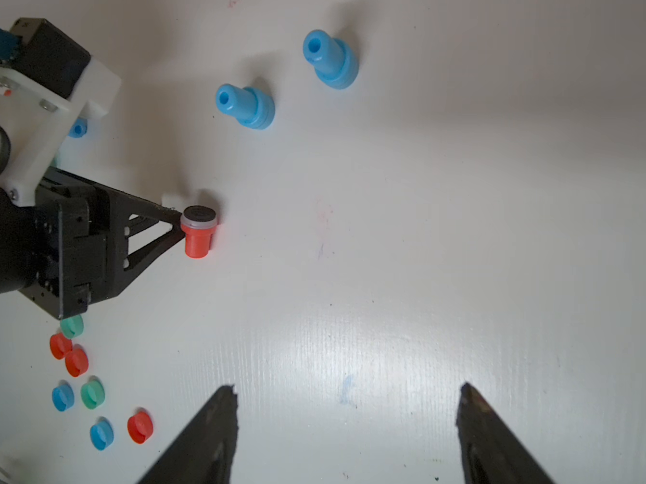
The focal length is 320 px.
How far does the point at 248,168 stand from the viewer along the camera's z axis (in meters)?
0.251

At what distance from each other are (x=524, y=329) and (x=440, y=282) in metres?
0.054

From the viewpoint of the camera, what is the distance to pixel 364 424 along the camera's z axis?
0.240m

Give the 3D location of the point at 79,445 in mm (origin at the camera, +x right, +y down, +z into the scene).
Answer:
(-268, 209, 392)

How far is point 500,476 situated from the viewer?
0.226ft

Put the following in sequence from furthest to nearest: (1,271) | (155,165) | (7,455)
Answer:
(7,455) → (155,165) → (1,271)

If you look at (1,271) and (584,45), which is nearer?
(584,45)

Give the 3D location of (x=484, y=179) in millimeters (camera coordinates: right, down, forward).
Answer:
(96, -35, 184)

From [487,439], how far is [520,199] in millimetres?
144

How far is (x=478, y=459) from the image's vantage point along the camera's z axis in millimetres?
80

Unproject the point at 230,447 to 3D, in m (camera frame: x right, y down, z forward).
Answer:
(-0.026, 0.055, 0.098)

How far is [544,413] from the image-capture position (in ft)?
0.619

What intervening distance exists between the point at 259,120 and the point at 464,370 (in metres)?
0.208

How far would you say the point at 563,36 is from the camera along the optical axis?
0.519 ft

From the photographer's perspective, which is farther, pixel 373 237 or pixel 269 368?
pixel 269 368

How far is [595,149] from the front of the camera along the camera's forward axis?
0.523ft

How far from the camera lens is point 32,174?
0.187 m

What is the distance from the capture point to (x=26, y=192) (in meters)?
0.188

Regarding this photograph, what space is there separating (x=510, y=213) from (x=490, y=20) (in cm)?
10.3

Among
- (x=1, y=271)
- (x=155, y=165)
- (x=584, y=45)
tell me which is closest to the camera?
(x=584, y=45)

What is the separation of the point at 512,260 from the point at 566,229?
0.105ft

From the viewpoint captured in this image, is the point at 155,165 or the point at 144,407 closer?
the point at 155,165

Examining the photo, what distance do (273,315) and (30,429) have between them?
390 millimetres
